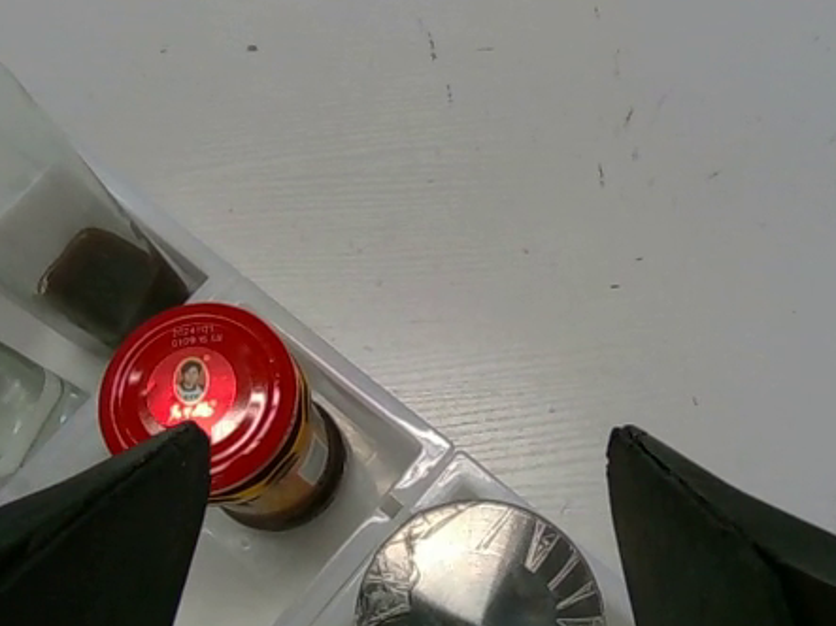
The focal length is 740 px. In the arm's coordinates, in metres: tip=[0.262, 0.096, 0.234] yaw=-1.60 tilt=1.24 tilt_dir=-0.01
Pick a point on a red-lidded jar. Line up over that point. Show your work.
Red-lidded jar: pixel (208, 366)
Where the gripper would land: (427, 498)
Gap right in the picture ≈ -0.073 m
Gap up in the picture ≈ 0.045 m
Picture right, in the arm's axes = (cos(yaw), sin(yaw)) = (cos(-1.60), sin(-1.60)) = (-0.029, -1.000)
Picture up, in the arm's axes = (-sin(yaw), cos(yaw)) = (1.000, -0.029)
Move = gap right × picture right + gap up × picture up = -0.073 × (-0.029, -1.000) + 0.045 × (1.000, -0.029) = (0.047, 0.072) m
Goal = tip + move = (0.262, 0.096) + (0.047, 0.072) = (0.309, 0.168) m
Length of the move = √(0.047² + 0.072²) = 0.086 m
Already lined up (within 0.02 m)? 0.086 ≥ 0.02, so no
